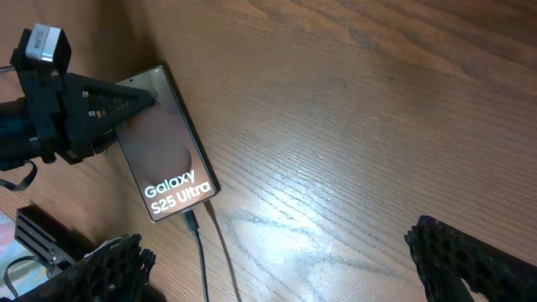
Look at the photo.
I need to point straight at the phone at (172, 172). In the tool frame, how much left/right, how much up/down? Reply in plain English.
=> It's 10.7 cm left and 8.0 cm down.
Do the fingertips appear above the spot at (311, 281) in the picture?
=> Yes.
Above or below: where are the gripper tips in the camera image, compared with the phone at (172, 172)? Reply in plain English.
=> The gripper tips appear below the phone at (172, 172) in the camera image.
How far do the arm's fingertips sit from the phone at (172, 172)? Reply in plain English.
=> 23.9 cm away.
